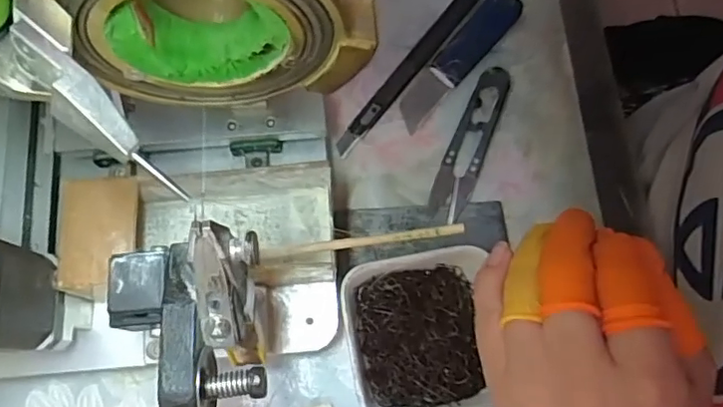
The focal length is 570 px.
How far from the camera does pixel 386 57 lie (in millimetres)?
356

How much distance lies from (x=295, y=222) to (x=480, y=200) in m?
0.109

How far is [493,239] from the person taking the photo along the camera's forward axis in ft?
1.046

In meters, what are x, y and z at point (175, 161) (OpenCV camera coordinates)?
(-0.101, -0.023, 0.312)

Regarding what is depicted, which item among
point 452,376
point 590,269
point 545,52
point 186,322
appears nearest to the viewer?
point 186,322

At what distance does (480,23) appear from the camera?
35.0 centimetres

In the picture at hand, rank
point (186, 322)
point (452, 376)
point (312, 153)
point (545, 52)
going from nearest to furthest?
1. point (186, 322)
2. point (452, 376)
3. point (312, 153)
4. point (545, 52)

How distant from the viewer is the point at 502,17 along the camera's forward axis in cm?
35.2

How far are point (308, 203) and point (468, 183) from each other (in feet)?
0.309

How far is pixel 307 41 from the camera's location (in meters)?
0.198

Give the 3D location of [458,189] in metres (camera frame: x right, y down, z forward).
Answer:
(0.056, -0.008, 0.329)

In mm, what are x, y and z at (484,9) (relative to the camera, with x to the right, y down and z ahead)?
(75, -119, 351)

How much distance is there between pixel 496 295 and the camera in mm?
223

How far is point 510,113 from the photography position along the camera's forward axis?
0.345 meters

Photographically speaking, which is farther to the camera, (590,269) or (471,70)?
(471,70)

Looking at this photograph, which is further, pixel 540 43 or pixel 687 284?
pixel 540 43

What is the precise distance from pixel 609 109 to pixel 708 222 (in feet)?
0.326

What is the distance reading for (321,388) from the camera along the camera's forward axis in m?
0.300

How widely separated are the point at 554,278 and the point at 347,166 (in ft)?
0.533

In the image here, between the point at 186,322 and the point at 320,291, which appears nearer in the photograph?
the point at 186,322

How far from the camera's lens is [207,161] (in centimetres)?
31.2

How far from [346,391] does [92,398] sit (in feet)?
0.435
